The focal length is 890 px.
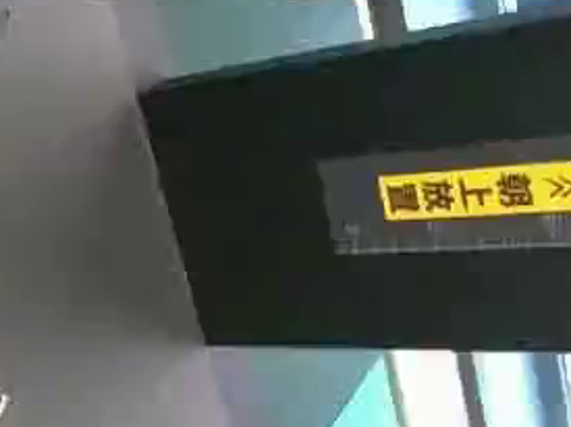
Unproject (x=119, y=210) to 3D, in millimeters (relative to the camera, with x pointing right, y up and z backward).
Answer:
(-87, 2, -456)

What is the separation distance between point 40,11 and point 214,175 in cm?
12.6

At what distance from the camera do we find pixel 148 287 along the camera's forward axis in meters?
0.47

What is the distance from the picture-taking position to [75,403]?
41.1cm

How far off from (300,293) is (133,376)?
97 mm

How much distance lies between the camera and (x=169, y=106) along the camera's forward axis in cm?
47.2

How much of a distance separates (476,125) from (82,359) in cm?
20.9

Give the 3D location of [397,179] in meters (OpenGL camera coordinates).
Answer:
(0.049, 0.016, -0.430)

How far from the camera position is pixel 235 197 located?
473 millimetres

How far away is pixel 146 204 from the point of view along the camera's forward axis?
18.83 inches

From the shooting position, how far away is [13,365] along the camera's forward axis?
1.231 ft

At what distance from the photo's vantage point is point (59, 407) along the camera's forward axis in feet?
1.31

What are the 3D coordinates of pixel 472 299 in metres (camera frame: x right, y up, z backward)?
(0.084, -0.040, -0.436)

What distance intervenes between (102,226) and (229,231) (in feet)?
0.24

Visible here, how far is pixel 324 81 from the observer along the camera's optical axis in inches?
16.94

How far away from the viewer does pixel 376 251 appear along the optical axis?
448 mm

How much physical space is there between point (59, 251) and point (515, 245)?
0.675 feet
